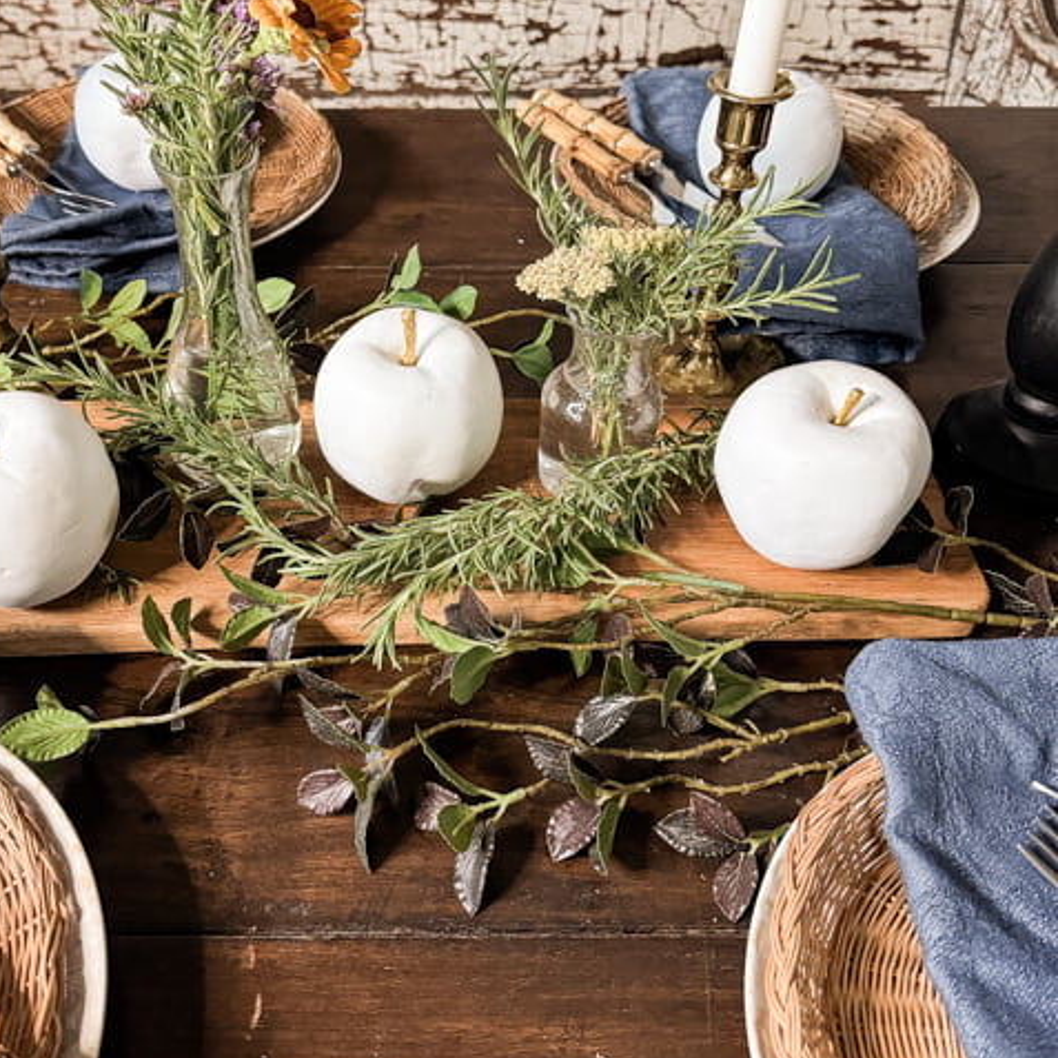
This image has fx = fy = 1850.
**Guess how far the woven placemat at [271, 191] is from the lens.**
Close to 135.7 centimetres.

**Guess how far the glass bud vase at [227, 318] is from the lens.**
Close to 102.3 centimetres.

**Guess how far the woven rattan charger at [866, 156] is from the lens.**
Close to 140.5 centimetres.

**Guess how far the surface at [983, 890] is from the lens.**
Close to 82.7 centimetres.

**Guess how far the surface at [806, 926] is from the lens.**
Close to 81.1 centimetres.

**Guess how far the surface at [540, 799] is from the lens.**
Close to 92.1 centimetres.

